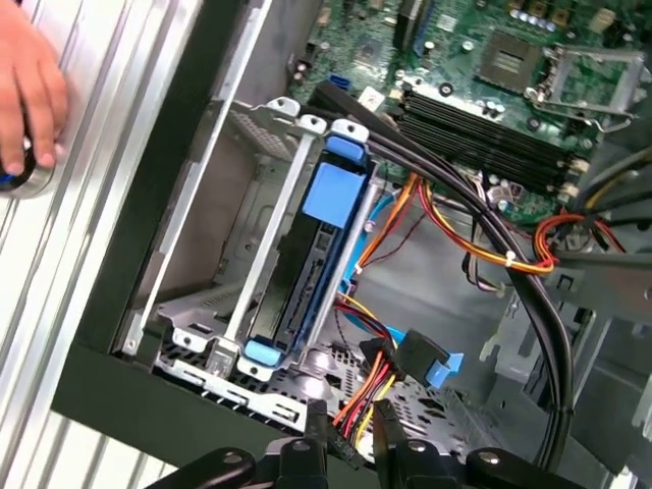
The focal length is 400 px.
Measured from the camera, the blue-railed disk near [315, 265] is 19.8 cm away.
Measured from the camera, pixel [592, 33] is 31.6 cm away.
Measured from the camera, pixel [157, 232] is 18.4 cm away.
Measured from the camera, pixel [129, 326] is 18.9 cm away.
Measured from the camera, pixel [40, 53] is 34.8 cm away.
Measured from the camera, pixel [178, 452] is 18.3 cm away.
